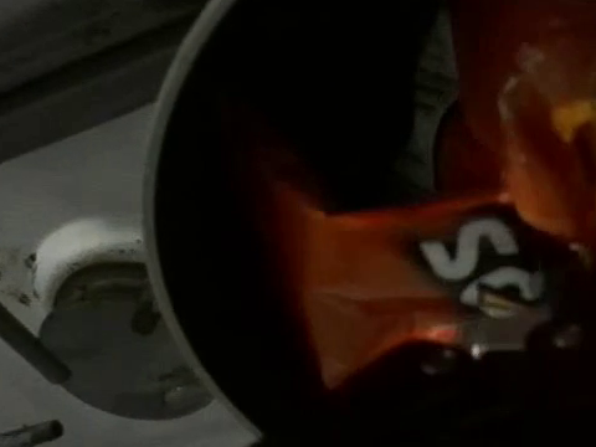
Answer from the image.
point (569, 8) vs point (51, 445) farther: point (51, 445)
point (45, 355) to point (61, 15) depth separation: 6.5 cm
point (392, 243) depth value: 15.8 cm
